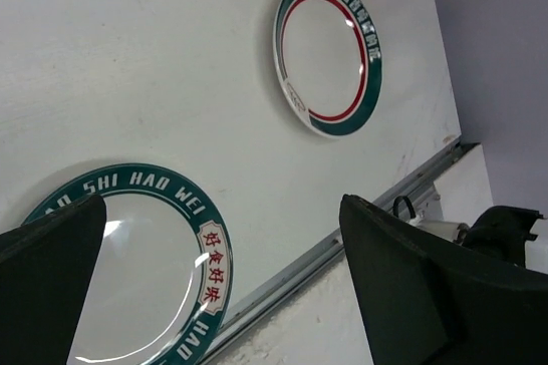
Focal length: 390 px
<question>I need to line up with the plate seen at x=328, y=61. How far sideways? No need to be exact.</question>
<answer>Right 12 centimetres</answer>
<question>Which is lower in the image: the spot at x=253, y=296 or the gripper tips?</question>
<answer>The spot at x=253, y=296</answer>
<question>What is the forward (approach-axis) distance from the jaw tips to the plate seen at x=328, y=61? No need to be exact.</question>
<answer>33 centimetres</answer>
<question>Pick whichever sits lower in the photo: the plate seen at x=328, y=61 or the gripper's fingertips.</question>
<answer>The gripper's fingertips</answer>
